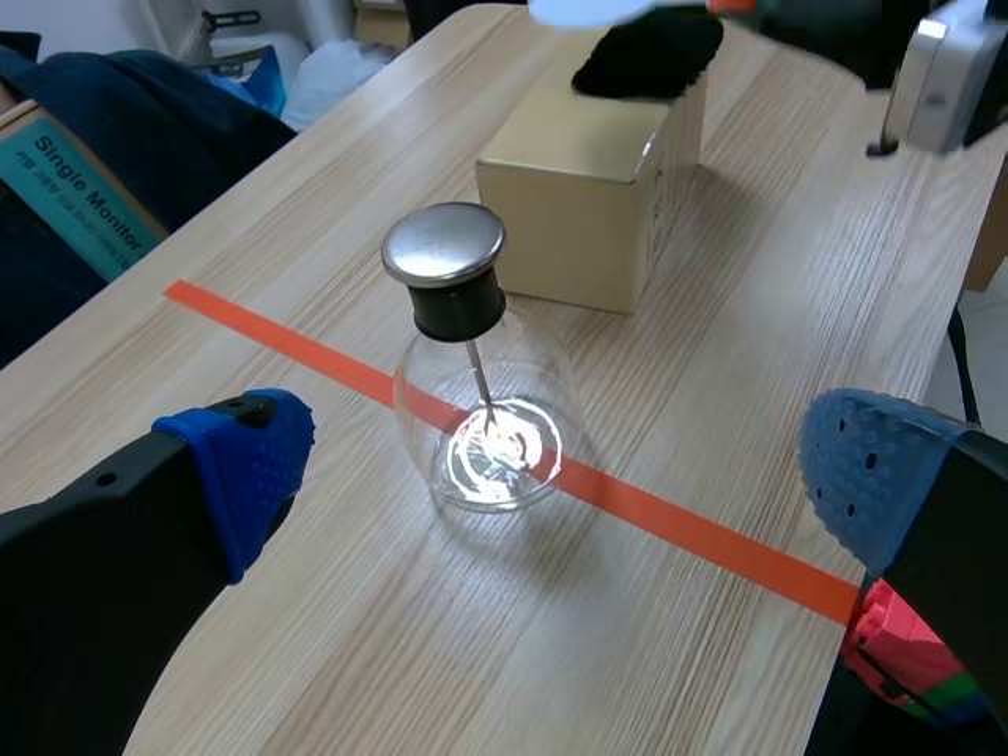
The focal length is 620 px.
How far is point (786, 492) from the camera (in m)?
0.31
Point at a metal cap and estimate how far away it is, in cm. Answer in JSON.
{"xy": [449, 243], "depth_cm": 23.6}
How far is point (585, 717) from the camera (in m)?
0.27
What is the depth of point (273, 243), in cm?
52.4
